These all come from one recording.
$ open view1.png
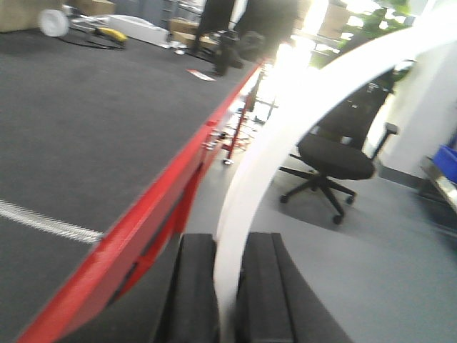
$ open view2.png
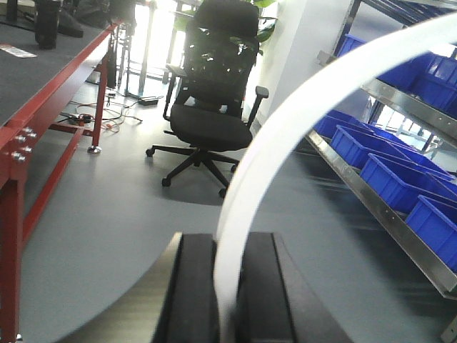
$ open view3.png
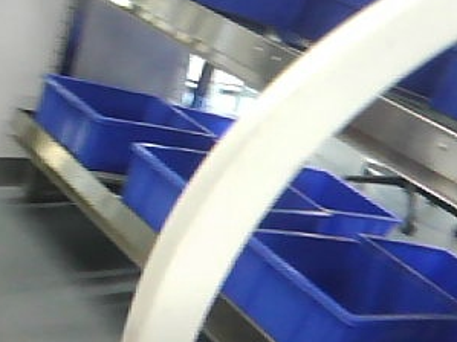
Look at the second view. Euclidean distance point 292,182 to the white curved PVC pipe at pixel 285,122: 2.49 m
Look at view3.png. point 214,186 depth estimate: 0.09 m
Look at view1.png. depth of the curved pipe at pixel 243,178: 0.10 m
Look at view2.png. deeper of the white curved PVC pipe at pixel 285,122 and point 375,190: point 375,190
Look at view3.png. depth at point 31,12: 2.28 m
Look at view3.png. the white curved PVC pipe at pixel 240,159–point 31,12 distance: 2.32 m
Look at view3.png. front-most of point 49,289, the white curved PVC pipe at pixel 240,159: the white curved PVC pipe at pixel 240,159
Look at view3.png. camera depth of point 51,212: 2.50 m
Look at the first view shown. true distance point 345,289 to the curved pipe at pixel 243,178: 1.76 m
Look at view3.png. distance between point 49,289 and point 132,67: 0.84 m
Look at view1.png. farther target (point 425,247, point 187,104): point 425,247
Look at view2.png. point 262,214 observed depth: 2.09 m
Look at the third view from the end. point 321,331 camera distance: 0.07 m
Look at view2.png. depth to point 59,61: 1.24 m
